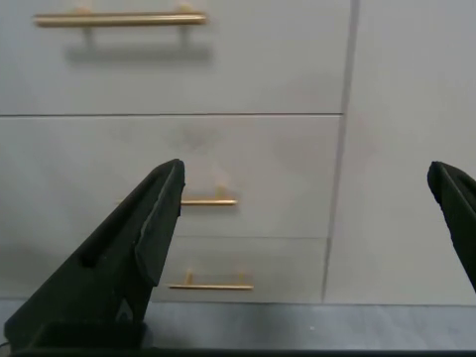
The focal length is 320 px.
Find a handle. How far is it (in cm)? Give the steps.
Position in the image: (82, 19)
Edges: (34, 19), (206, 16)
Size in pixels = √((206 − 34)² + (19 − 16)²) = 172 px
Physical size ≈ 16.3 cm
Depth = focal length × physical size / size in pixels = 320 × 16.3 / 172 = 30.3 cm
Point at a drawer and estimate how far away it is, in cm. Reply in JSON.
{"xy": [254, 62], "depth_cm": 34.8}
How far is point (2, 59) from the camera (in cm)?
33.6
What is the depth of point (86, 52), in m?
0.333
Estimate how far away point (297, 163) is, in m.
0.452
